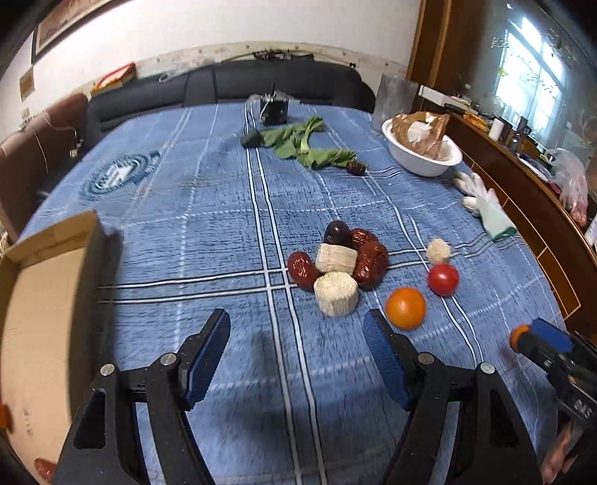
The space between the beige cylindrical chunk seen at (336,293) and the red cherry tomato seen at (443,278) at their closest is 8.0 cm.
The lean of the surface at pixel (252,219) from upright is 90 deg.
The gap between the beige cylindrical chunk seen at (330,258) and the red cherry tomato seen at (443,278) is 7.4 cm.
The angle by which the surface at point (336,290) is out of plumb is 74 deg.
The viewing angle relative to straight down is 42 deg.
